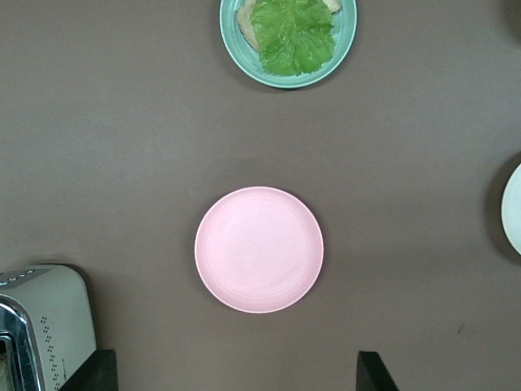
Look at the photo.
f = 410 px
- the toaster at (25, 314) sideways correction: 11 inches left
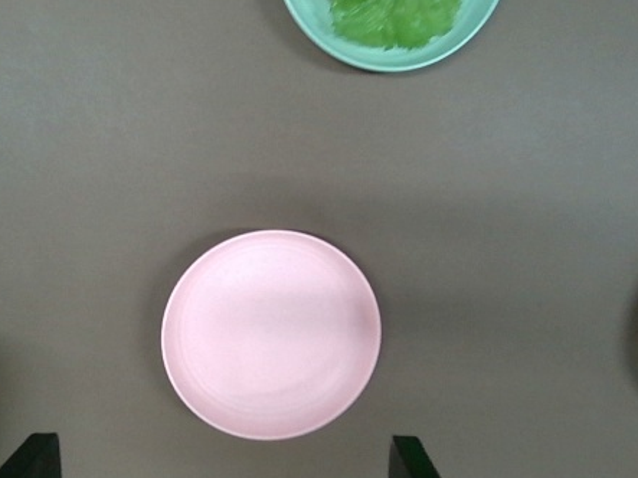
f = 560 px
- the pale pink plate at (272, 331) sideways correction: 1 inch right
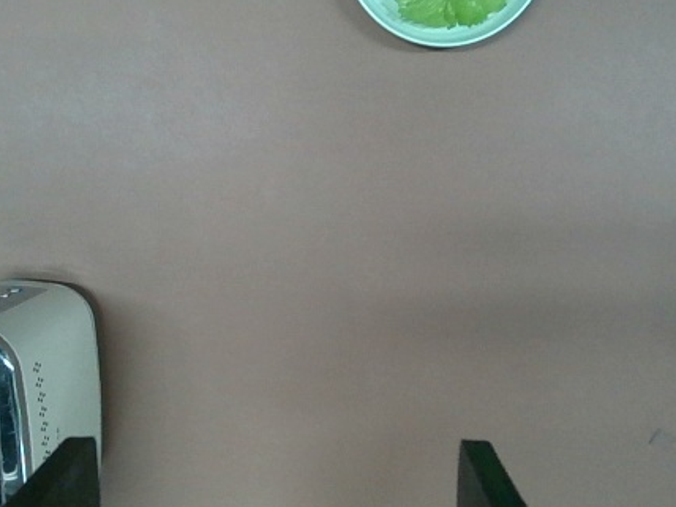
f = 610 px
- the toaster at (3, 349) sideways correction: 9 inches left
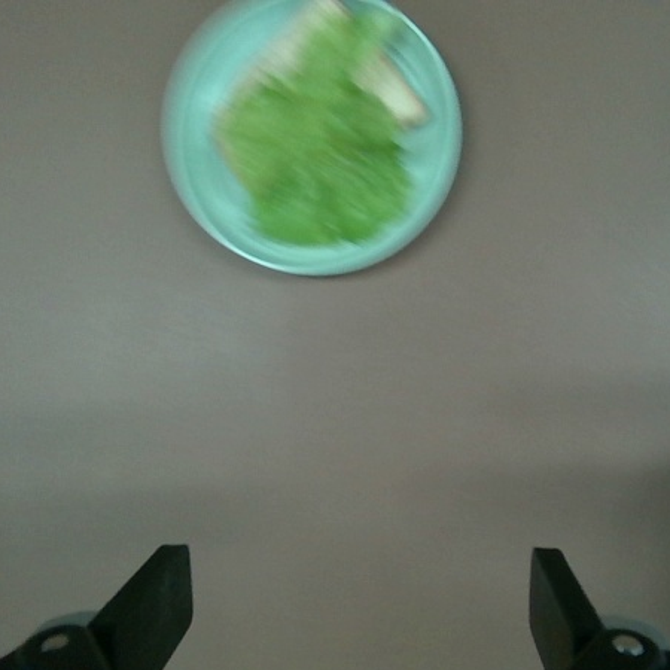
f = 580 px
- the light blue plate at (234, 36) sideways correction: 4 inches left
